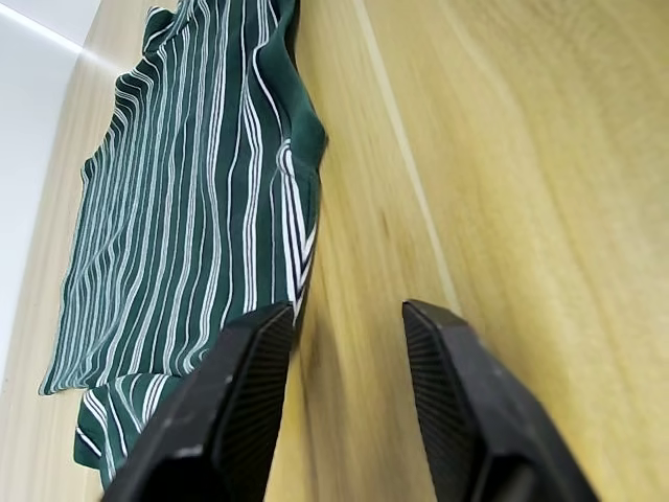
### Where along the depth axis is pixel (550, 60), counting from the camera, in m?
0.091

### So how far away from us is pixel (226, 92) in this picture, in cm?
20.0

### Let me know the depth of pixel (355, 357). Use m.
0.115

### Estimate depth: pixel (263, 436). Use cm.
7.0

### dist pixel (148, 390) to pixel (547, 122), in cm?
22.1

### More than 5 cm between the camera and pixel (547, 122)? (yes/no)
Yes

